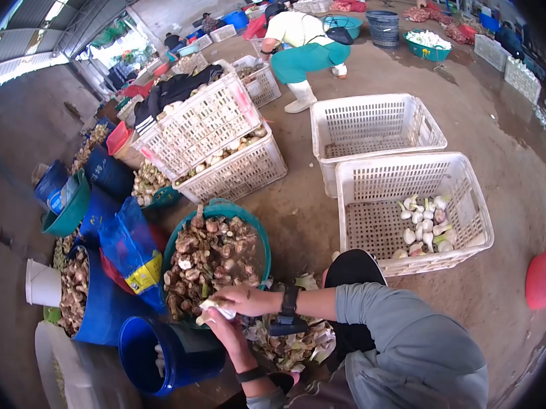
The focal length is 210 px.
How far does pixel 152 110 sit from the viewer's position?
2.175 feet

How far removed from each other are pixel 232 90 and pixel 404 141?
93.8cm

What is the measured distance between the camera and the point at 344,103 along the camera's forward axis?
87.1cm

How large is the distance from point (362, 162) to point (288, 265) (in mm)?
513

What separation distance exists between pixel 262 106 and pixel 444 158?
4.315ft

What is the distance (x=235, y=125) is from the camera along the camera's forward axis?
843mm

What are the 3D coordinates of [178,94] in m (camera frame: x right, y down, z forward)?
(-0.374, -0.445, 0.699)

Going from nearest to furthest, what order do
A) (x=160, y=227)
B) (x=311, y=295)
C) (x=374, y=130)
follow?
1. (x=311, y=295)
2. (x=374, y=130)
3. (x=160, y=227)

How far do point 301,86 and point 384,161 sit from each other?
0.854 meters

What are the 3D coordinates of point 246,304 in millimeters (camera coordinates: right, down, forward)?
(-48, 189, 362)

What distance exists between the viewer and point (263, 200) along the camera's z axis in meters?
1.074

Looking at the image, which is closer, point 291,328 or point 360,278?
point 291,328

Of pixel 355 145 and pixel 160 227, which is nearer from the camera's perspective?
pixel 355 145

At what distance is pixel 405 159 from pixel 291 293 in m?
0.589

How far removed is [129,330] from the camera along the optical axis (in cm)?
54.4

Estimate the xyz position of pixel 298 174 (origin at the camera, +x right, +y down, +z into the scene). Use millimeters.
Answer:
(134, -159, 1105)

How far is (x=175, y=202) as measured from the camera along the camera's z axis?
4.061 ft

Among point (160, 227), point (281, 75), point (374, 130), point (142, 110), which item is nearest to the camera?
point (142, 110)

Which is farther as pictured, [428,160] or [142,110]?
[142,110]

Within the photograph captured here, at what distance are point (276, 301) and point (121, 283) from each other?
0.830 metres

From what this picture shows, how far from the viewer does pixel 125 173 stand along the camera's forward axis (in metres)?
1.683

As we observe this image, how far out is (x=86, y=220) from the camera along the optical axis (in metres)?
0.874

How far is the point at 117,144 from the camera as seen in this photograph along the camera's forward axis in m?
1.387
